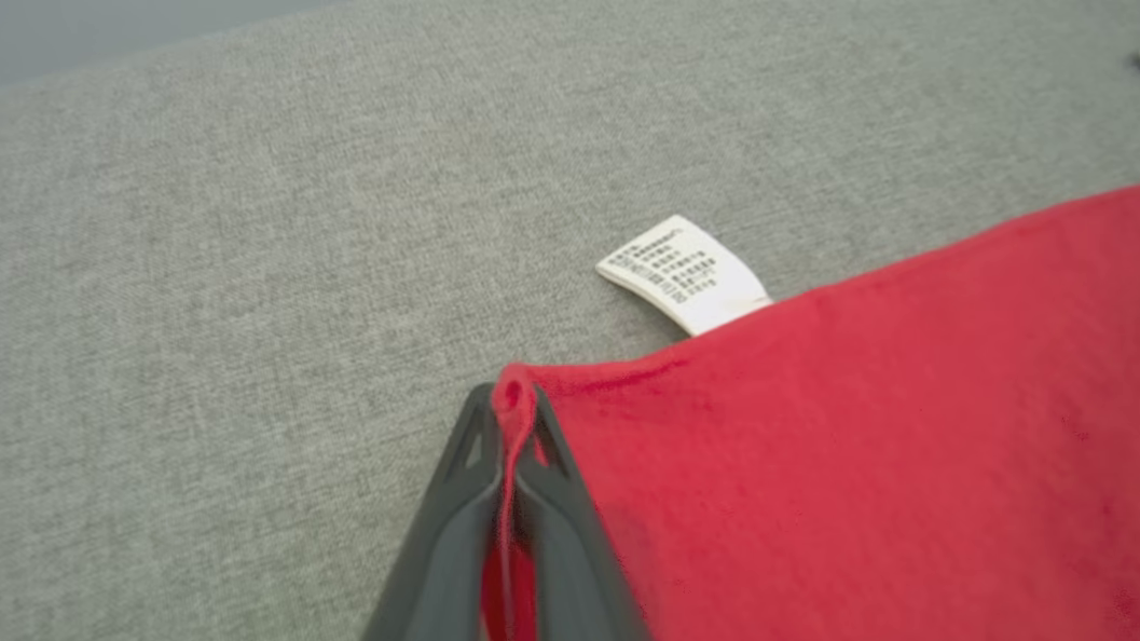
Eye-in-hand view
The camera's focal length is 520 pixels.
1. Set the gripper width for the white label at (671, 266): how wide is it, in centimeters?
Approximately 3.0 cm.
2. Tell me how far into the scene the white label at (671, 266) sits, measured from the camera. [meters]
Depth: 0.116 m.
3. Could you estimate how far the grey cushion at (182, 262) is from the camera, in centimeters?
About 12.0 cm from the camera.
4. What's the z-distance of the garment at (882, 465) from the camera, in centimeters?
10.0 cm from the camera.
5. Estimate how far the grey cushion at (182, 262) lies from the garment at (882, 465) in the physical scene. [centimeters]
Just about 15.6 cm.
